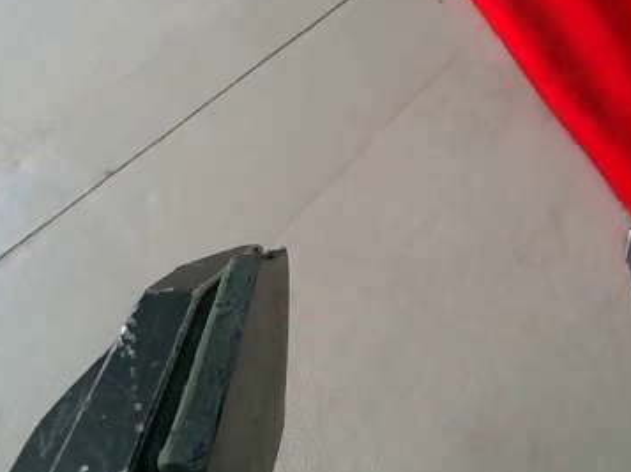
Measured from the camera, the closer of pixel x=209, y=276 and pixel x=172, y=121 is pixel x=209, y=276.
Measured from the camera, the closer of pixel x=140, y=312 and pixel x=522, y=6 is pixel x=140, y=312.
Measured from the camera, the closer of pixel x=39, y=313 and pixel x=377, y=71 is pixel x=39, y=313.
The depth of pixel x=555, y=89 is 0.22m.
